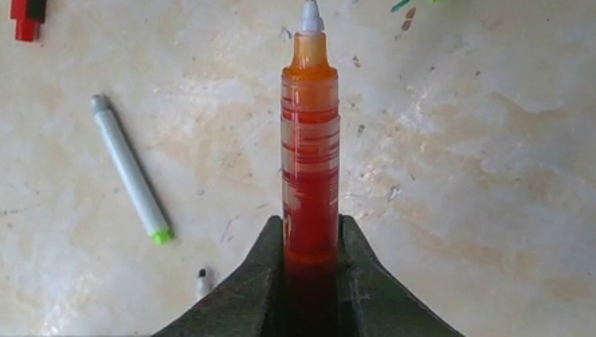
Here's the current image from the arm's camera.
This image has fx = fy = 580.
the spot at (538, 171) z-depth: 215mm
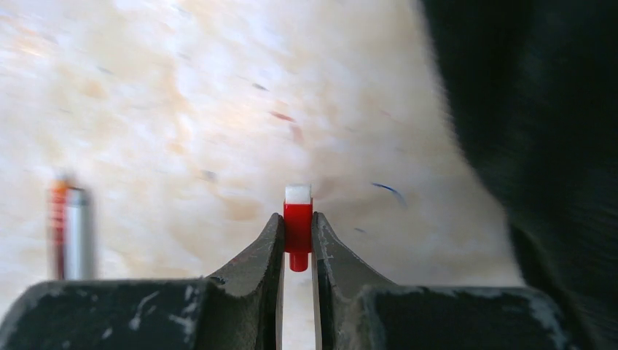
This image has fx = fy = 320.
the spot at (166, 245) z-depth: 195mm
